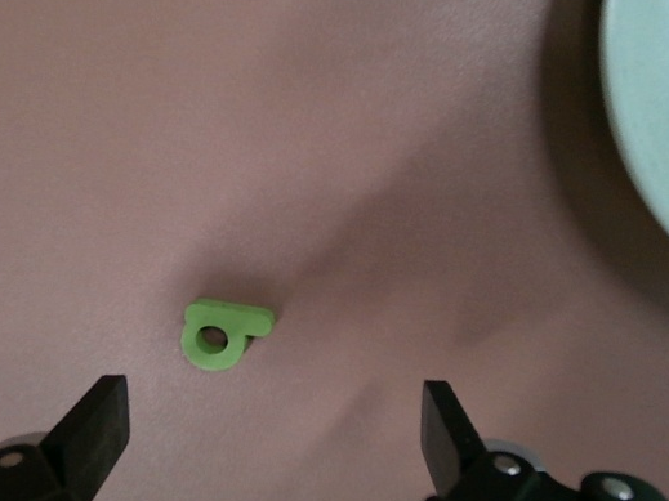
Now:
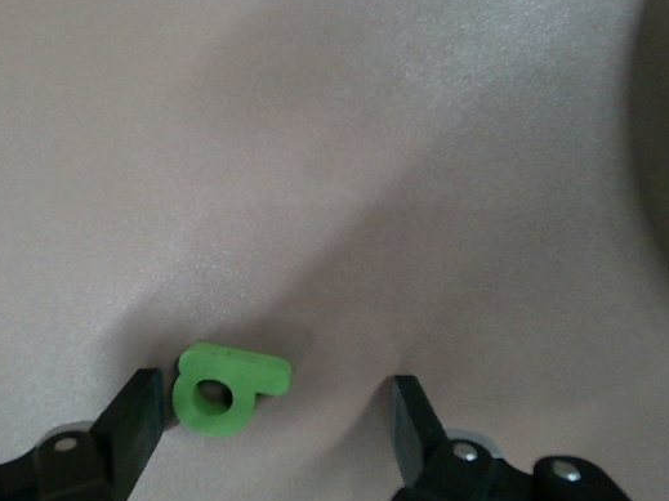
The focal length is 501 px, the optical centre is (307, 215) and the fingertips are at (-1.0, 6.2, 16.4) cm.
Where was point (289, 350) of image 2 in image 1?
[273, 302]
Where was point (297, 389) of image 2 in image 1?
[280, 333]
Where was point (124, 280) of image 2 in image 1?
[140, 251]
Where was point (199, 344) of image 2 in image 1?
[199, 299]
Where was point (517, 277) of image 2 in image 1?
[472, 248]
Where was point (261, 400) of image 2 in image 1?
[250, 339]
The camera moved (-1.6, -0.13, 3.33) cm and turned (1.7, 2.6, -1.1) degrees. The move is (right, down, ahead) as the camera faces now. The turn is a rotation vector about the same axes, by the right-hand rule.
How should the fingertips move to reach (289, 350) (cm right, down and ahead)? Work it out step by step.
Same point in image 1: (273, 302)
Lens distortion: small
Without the rotation = (273, 302) rotated by (-1.7, -2.6, 1.1) degrees = (248, 317)
Disparity in x = 248 - 289 = -41 px
Pixels from centre = 248 - 307 = -59 px
Depth = (focal length * move right - pixels from centre * move ahead) / disparity = (501 * (-1.6) - (-59) * 3.33) / (-41) = (-801.6 - (-196.47)) / (-41) = -605.13 / (-41) = 14.8 cm
Right of the camera = (x - centre x) * depth / focal length = (289 - 307) * 14.8 / 501 = -0.5 cm
Down from the camera = (y - centre y) * depth / focal length = (350 - 215) * 14.8 / 501 = 4.0 cm
Offset = (right, down, depth) - fingertips = (-0.5, 4.0, 14.8) - (-1.0, 6.2, 16.4) = (0.5, -2.2, -1.6) cm
Between the fingers? no
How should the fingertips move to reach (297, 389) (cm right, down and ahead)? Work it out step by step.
Same point in image 1: (280, 333)
Lens distortion: small
Without the rotation = (280, 333) rotated by (-1.7, -2.6, 1.1) degrees = (254, 348)
Disparity in x = 254 - 297 = -43 px
Pixels from centre = 254 - 307 = -53 px
Depth = (focal length * move right - pixels from centre * move ahead) / disparity = (501 * (-1.6) - (-53) * 3.33) / (-43) = (-801.6 - (-176.49)) / (-43) = -625.11 / (-43) = 14.5 cm
Right of the camera = (x - centre x) * depth / focal length = (297 - 307) * 14.5 / 501 = -0.3 cm
Down from the camera = (y - centre y) * depth / focal length = (389 - 215) * 14.5 / 501 = 5.0 cm
Offset = (right, down, depth) - fingertips = (-0.3, 5.0, 14.5) - (-1.0, 6.2, 16.4) = (0.7, -1.2, -1.9) cm
Between the fingers? maybe
